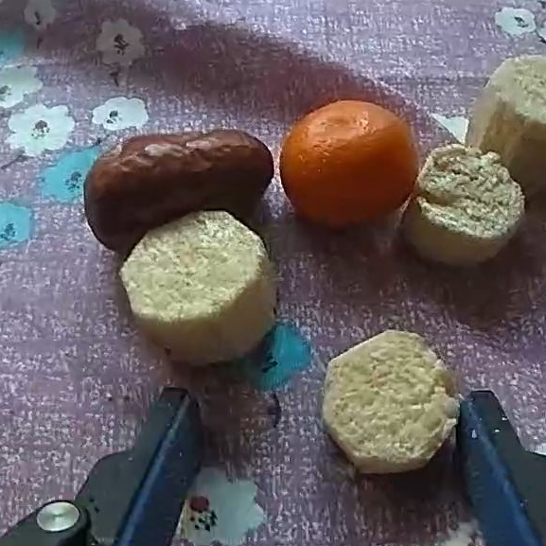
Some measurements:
1. Is the pale cut chunk more than 1 centimeter in width? Return a boolean.
True
2. The brown date stays put; if you carried the pale cut chunk there, would you move it right or left across the image?
Left
3. If the pale cut chunk were slid to the brown date, which way would it move in the image, down or up?
Up
